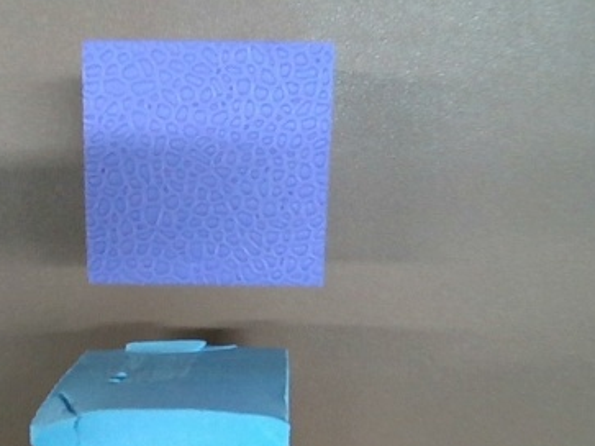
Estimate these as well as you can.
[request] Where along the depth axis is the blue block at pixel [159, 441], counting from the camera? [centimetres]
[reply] approximately 14.0cm
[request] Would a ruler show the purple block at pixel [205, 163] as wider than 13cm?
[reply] no
